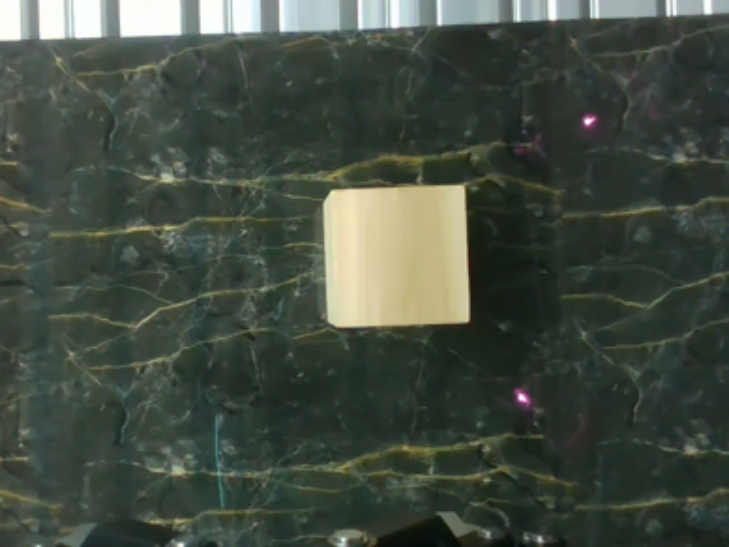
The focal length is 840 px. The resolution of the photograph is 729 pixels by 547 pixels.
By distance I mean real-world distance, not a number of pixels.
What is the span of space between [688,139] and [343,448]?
0.767 feet

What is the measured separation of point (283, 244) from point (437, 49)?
125 millimetres

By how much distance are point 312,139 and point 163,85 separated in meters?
0.079

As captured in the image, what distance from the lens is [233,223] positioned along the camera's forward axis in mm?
421

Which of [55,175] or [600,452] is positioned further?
[600,452]

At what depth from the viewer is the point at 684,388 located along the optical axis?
44.7 centimetres

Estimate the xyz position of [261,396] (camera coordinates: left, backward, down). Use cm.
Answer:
(5.2, -42.1, 6.2)

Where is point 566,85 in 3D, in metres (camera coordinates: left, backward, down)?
(-0.101, -0.441, -0.095)

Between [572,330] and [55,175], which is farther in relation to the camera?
[572,330]

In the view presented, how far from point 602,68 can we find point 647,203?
7.2 centimetres

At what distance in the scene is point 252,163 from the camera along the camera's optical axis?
1.388 ft

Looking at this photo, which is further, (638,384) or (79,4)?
(638,384)

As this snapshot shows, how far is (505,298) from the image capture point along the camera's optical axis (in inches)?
17.18

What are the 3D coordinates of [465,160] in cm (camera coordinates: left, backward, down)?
(-5.1, -43.5, -5.7)

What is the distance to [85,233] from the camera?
0.412 meters

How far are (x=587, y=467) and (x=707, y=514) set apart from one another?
0.214 feet

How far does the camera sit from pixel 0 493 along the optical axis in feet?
1.327

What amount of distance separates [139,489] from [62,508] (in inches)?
1.54

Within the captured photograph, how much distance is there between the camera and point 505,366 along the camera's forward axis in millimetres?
436

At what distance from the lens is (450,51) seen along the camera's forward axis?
1.428ft

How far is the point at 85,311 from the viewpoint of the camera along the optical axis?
0.411 metres
